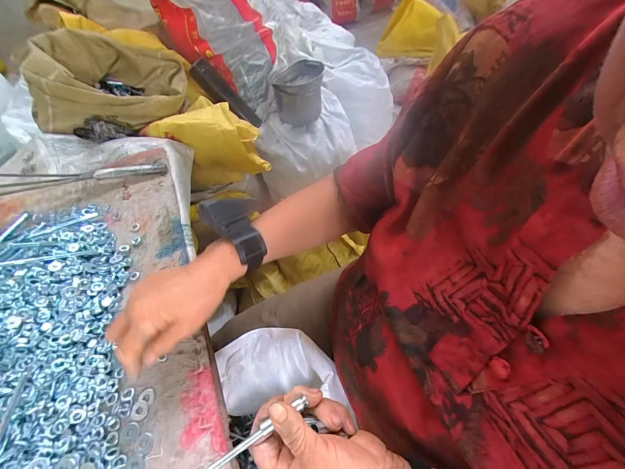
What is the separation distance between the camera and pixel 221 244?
0.318m

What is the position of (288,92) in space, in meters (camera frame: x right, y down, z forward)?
(-0.065, -0.381, 0.742)

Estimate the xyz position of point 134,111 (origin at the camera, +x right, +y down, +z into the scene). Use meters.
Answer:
(-0.379, -0.262, 0.587)

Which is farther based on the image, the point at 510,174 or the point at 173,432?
the point at 173,432

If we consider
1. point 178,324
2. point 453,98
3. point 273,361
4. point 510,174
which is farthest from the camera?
point 273,361

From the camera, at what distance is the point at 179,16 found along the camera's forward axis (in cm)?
67.1

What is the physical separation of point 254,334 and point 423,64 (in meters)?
1.638

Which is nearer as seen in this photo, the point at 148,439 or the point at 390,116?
the point at 148,439

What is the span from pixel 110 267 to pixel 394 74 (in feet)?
5.191

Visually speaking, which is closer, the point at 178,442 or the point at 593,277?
the point at 593,277

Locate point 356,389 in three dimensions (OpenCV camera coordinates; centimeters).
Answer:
(5.3, 18.7, 33.3)

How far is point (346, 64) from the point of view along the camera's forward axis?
1011mm

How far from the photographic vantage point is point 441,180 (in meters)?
0.223

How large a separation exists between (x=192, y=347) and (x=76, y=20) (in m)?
0.808

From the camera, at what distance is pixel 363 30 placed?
2250mm

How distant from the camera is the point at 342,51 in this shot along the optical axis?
3.462ft

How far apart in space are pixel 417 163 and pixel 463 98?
0.193ft

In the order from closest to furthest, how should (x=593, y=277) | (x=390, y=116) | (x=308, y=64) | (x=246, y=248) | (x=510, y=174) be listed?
(x=593, y=277) → (x=510, y=174) → (x=246, y=248) → (x=308, y=64) → (x=390, y=116)

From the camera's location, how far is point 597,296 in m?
0.147

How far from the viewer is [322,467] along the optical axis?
8.63 inches

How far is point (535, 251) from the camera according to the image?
0.541ft

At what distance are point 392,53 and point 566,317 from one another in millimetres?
1802

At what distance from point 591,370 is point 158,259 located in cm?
45.6
